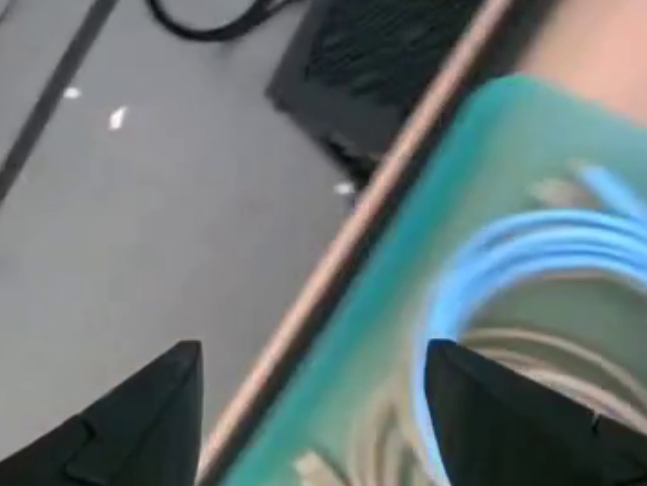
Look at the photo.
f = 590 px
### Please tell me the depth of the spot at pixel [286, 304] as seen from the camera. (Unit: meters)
1.25 meters

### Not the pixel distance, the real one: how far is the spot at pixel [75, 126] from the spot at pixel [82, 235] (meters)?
0.30 meters

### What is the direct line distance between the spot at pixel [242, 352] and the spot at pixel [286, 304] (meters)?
0.14 meters

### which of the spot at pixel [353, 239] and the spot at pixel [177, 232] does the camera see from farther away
the spot at pixel [177, 232]

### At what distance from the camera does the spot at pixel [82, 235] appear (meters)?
1.43 meters

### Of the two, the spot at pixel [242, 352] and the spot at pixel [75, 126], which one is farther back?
the spot at pixel [75, 126]

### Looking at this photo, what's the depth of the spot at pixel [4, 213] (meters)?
1.51 meters

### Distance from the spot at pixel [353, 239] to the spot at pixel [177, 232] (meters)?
1.09 meters

